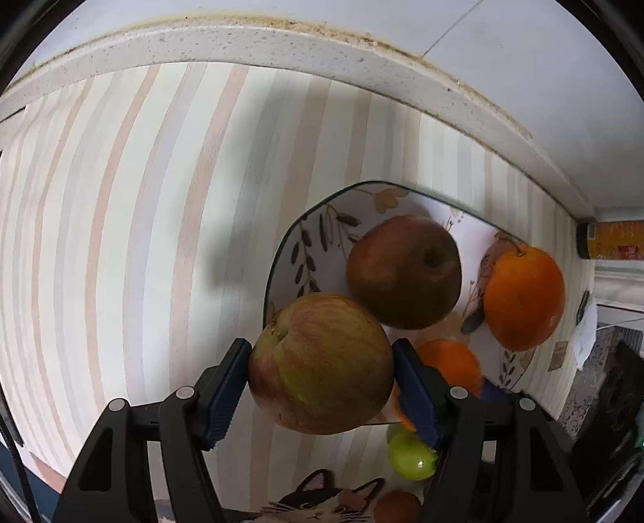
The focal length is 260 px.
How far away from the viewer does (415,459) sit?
137mm

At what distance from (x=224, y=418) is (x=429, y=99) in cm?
24.1

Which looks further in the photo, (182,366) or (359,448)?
(359,448)

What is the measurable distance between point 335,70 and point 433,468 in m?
0.312

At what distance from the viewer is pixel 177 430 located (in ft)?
0.160

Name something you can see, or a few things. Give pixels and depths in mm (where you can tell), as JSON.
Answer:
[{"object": "wall ledge", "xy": [277, 39]}, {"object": "brownish fruit", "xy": [397, 511]}, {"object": "darker apple", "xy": [403, 271], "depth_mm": 111}, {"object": "orange", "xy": [523, 298], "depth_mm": 133}, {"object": "red-green apple", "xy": [318, 362], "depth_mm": 82}, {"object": "bottle", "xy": [616, 241]}]

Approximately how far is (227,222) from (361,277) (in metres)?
0.088

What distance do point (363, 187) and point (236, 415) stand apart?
173 mm

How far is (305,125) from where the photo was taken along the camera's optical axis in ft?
0.519

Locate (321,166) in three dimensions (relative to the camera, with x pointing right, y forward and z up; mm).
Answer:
(0, 161, 64)

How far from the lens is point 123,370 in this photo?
129mm

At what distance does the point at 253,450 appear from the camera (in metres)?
0.151

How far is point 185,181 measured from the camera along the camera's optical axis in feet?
0.463

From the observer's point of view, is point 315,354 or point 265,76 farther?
point 265,76

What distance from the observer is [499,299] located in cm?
15.0

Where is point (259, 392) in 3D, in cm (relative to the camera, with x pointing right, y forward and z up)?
(-2.4, 8.7, -5.0)

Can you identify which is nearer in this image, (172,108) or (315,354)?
(315,354)

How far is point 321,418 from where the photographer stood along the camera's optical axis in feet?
0.265
